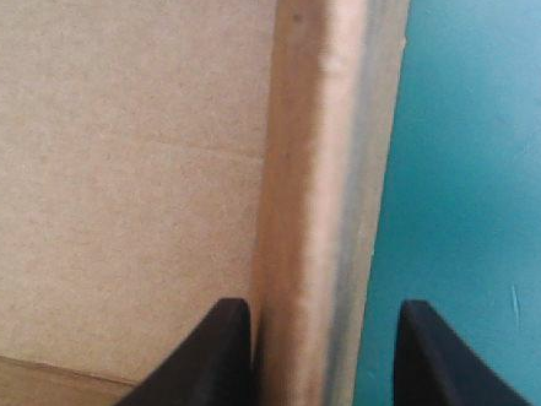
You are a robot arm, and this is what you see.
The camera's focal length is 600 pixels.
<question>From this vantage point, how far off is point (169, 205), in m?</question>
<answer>0.181 m</answer>
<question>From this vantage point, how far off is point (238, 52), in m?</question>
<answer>0.166 m</answer>
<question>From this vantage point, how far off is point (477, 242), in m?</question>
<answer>0.165 m</answer>
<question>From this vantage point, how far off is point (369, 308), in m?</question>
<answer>0.178 m</answer>
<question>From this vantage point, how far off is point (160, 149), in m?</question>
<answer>0.176 m</answer>
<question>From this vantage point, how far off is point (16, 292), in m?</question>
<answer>0.201 m</answer>
